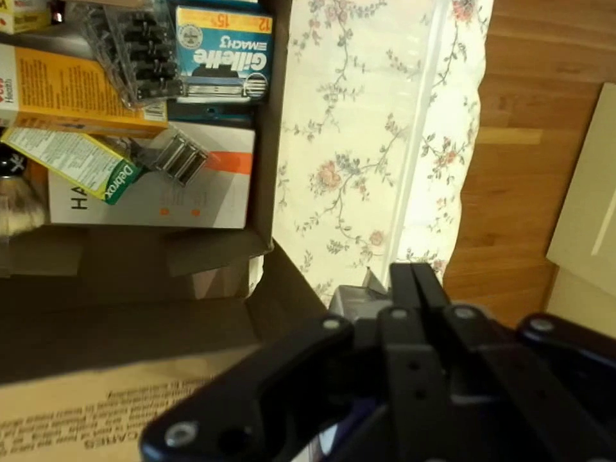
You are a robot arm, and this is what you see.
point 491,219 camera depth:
184 centimetres
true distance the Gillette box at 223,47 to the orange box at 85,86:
12 centimetres
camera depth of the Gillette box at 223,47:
42 centimetres
